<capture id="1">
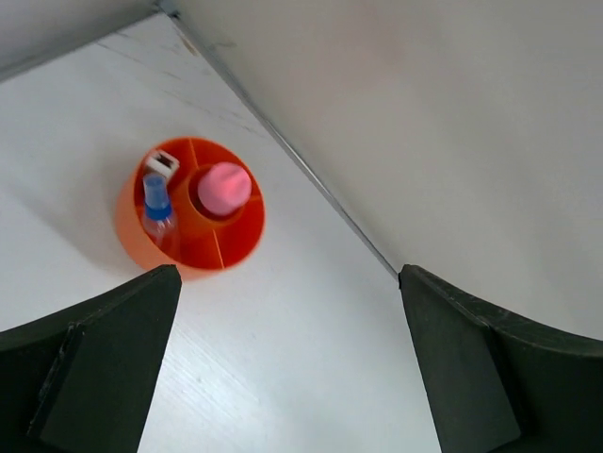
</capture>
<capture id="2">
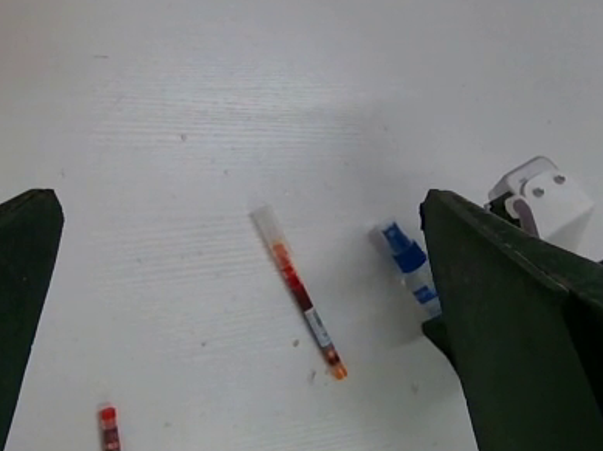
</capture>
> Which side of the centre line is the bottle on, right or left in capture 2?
right
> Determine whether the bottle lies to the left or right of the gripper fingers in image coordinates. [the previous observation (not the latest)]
left
